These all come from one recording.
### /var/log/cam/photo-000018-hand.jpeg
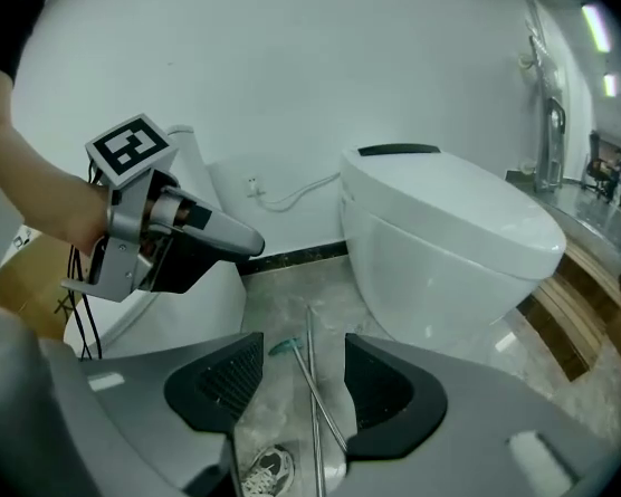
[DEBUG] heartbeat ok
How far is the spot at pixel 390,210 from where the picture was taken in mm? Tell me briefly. Estimated at 283 millimeters.
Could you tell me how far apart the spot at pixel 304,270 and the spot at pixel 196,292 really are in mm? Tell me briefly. My estimate is 527 millimeters.
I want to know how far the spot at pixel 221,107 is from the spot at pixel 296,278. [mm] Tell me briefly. Just about 777 millimeters.
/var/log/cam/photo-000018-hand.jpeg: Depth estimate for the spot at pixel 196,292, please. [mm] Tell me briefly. Its depth is about 378 millimeters.
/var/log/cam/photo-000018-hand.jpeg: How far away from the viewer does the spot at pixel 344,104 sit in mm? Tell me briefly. About 517 millimeters from the camera.
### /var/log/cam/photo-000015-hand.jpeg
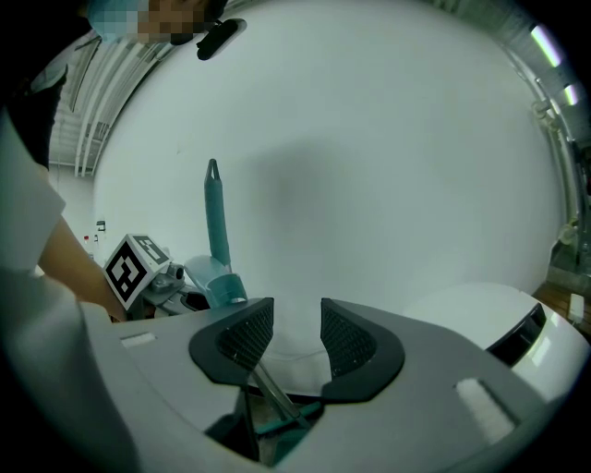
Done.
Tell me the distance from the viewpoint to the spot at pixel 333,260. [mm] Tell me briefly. Looks like 282 millimeters.
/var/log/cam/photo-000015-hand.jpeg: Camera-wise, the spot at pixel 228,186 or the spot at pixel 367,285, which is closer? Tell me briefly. The spot at pixel 367,285 is nearer the lens.
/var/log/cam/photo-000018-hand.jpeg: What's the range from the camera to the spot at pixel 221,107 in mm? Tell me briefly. I'd estimate 459 millimeters.
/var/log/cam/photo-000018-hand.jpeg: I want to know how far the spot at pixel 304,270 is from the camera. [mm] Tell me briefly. The depth is 834 millimeters.
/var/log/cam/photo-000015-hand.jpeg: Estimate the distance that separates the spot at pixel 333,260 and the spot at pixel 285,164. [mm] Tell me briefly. Estimated: 231 millimeters.
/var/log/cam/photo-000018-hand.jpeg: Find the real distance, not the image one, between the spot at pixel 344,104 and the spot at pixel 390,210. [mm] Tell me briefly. roughly 526 millimeters
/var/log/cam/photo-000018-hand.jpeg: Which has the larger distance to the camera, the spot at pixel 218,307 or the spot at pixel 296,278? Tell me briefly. Farther: the spot at pixel 296,278
